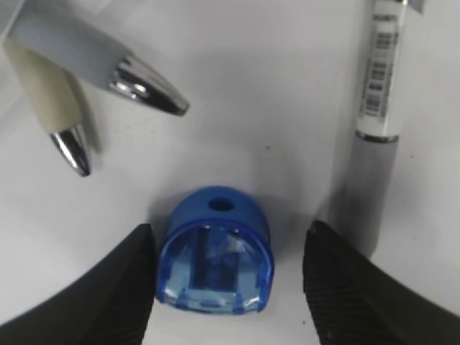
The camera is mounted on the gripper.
(1) Horizontal and vertical move so the jaws point at the grey pen at 374,144?
Solution: 40 mm right; 37 mm up
(2) How far away from the fingertips is the blue pencil sharpener at 215,251?
Solution: 16 mm
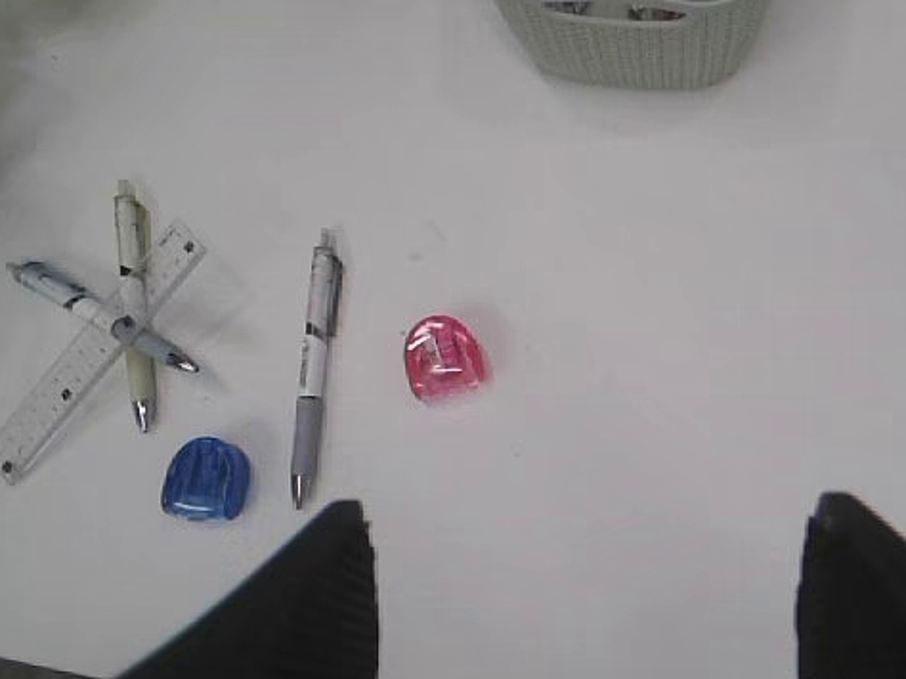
(3) Horizontal and vertical move so the jaws point at the basket at 635,48?
Solution: 35 mm right; 5 mm up
(4) How far away from the fingertips is the pink sharpener at 444,362?
Solution: 354 mm
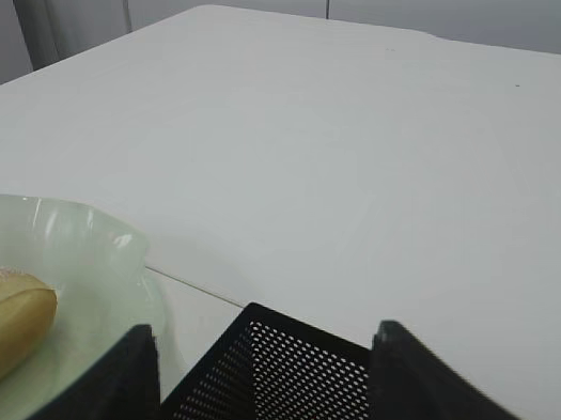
(5) How far away from the fingertips is the plate at 83,242?
Solution: 242 mm
